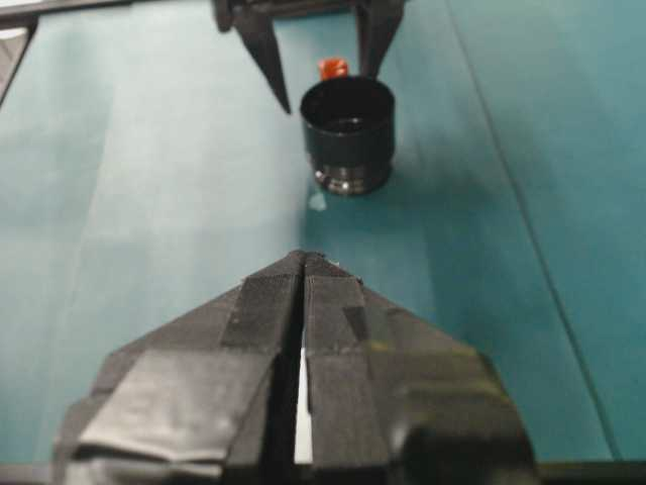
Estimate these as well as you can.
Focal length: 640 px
> What's the camera depth reading for the point at (110, 104)?
A) 29.1 cm
B) 61.3 cm
B)
> Estimate how far from the lens the point at (241, 200) is.
A) 235.1 cm
B) 109.3 cm
C) 505.4 cm
D) 50.9 cm
D)
> Under 80 cm from the camera, the point at (628, 260)?
A) No
B) Yes
B)
> Roughly how far is the point at (628, 260) from the point at (110, 104) in the actual scene?
A) 15.5 cm
B) 27.5 cm
C) 48.5 cm
D) 85.6 cm
C)
